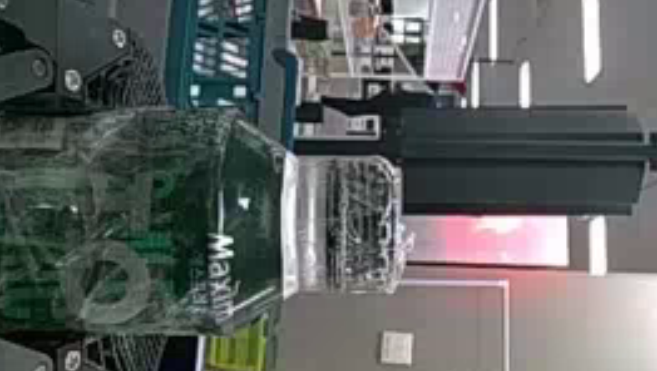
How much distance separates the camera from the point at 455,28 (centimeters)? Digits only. 216.2
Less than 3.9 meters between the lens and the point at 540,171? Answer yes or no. yes
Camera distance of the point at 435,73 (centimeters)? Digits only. 257.1
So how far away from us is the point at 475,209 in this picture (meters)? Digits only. 1.642
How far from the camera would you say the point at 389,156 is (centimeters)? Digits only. 155.9
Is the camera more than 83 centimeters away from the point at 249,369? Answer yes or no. yes
